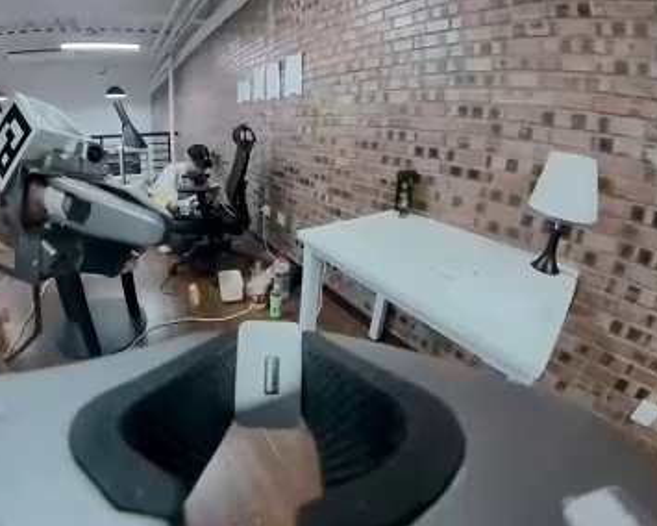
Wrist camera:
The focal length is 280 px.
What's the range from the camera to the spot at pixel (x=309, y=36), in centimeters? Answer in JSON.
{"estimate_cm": 137}

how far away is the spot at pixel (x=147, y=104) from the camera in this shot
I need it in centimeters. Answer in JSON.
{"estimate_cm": 352}

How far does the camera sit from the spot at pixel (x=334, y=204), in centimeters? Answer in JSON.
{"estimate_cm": 167}

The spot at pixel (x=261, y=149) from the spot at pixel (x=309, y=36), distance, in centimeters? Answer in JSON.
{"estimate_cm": 102}

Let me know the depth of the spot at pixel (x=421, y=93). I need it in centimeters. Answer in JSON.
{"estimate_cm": 105}

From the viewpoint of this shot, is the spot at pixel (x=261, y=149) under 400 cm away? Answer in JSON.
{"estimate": true}

